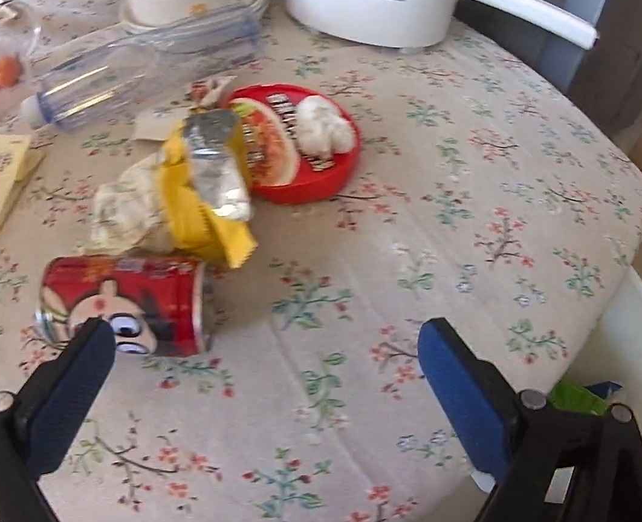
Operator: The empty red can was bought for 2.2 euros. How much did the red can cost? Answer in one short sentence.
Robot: The red can cost 2.2 euros.
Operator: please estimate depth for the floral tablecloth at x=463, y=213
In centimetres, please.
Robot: 26.2
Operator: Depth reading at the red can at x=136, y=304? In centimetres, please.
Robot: 15.2
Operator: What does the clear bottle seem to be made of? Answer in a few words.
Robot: Transparent plastic.
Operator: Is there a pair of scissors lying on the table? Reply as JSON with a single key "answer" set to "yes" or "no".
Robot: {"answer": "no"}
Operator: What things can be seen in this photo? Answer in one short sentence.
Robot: A red can, a clear plastic bottle, a yellow and silver wrapper, a round red lid, crumpled white paper and part of a white pot-like item are on a floral tablecloth, with two gripper fingers in front.
